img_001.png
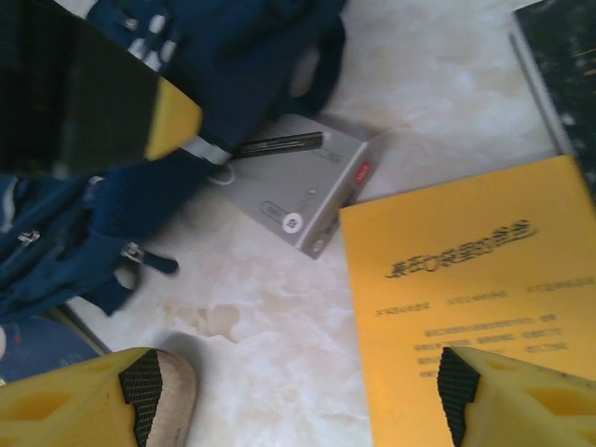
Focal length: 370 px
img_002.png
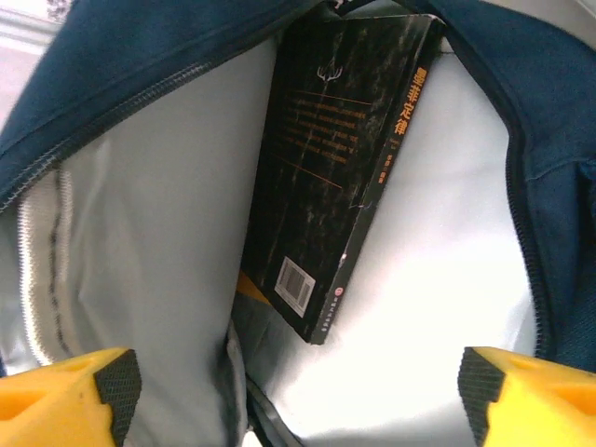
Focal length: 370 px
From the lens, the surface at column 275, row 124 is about 0.29 m away.
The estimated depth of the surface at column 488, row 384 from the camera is 0.08 m.
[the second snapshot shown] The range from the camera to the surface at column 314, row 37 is 0.26 m.
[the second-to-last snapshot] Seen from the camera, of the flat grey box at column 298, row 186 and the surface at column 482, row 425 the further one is the flat grey box at column 298, row 186.
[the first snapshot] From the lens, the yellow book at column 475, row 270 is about 0.21 m away.
